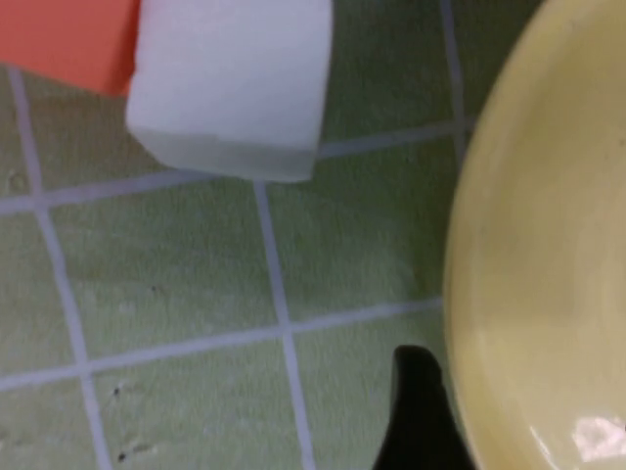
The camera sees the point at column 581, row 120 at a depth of 0.130 m.
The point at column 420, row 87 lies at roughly 0.136 m from the camera.
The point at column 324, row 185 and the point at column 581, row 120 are 0.058 m apart.
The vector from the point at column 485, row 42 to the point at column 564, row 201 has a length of 0.040 m.
